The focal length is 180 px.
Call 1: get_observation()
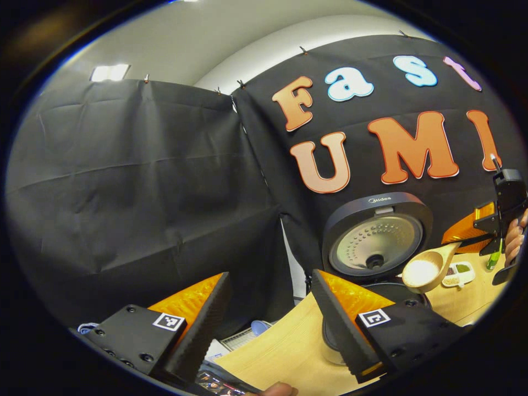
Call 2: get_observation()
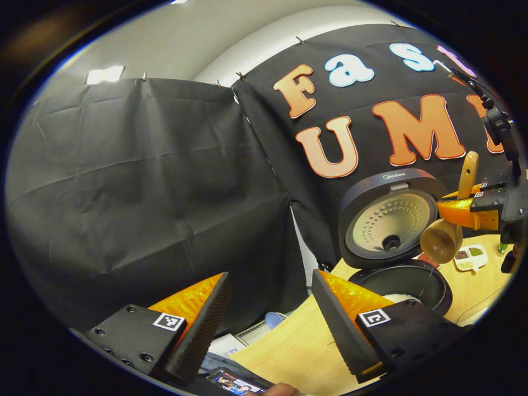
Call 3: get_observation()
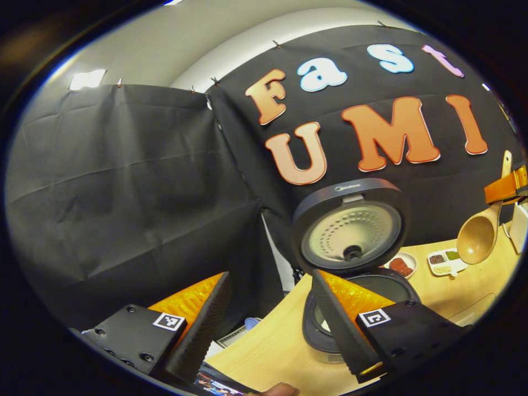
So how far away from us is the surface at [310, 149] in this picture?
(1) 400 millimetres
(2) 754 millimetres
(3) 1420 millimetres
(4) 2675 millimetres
(2)
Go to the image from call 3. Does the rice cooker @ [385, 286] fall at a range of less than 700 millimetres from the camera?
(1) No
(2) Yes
(2)
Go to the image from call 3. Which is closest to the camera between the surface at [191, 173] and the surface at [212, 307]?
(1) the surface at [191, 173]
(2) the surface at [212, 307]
(2)
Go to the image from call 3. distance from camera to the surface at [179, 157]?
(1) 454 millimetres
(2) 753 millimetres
(2)
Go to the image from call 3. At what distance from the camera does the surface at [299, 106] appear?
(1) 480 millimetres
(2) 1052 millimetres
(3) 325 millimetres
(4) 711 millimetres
(4)
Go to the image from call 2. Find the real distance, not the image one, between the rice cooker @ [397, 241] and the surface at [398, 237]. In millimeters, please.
11 millimetres
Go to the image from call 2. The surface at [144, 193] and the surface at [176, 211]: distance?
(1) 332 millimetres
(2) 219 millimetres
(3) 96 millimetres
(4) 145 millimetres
(4)
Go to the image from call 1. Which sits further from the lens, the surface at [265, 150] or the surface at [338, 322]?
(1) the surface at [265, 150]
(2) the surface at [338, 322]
(1)
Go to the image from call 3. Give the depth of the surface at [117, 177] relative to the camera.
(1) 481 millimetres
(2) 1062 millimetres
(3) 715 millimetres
(1)
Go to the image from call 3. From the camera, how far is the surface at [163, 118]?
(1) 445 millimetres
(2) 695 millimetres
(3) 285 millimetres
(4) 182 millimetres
(2)
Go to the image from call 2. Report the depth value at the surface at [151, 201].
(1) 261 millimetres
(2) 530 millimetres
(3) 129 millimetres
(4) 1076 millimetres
(2)
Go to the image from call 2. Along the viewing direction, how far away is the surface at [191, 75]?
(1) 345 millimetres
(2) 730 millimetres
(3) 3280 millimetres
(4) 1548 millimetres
(4)
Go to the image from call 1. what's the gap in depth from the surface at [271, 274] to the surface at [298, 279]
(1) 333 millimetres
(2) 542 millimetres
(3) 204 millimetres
(3)
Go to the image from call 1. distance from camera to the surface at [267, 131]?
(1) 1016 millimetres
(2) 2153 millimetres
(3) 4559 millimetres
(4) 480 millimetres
(1)
